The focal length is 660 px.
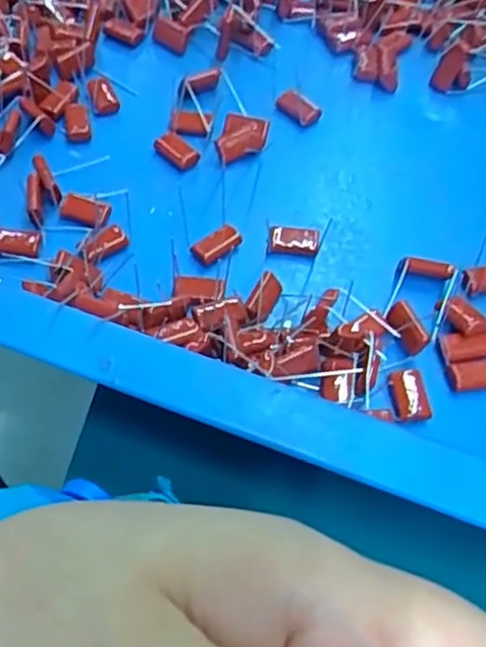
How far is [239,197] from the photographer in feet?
0.799

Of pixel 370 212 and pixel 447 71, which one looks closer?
pixel 370 212

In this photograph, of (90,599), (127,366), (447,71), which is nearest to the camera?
(90,599)

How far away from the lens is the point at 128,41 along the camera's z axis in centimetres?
28.8

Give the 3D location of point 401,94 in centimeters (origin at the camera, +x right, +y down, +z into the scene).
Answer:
(5.6, -8.2, 28.4)

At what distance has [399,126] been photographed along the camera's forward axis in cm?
27.5

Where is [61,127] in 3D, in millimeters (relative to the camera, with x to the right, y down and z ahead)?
(-68, -69, 252)

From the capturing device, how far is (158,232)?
0.230m

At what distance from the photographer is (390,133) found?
271 mm

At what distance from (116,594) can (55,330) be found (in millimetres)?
86

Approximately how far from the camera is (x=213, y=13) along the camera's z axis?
29.0cm

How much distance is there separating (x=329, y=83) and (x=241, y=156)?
5.5 cm

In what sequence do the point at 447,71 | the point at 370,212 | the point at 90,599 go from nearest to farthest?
the point at 90,599 < the point at 370,212 < the point at 447,71

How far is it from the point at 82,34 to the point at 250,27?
6.5 cm

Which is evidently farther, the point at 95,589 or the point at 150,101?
the point at 150,101

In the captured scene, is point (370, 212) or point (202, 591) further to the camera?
point (370, 212)

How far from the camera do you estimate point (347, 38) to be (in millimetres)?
298

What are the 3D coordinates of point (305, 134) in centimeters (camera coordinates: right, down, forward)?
(1.9, -6.5, 26.5)

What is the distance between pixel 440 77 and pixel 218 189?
99 mm

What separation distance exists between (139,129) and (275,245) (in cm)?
7.0

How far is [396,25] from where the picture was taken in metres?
0.302

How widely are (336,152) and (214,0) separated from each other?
0.286 ft

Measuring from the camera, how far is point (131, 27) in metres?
0.288
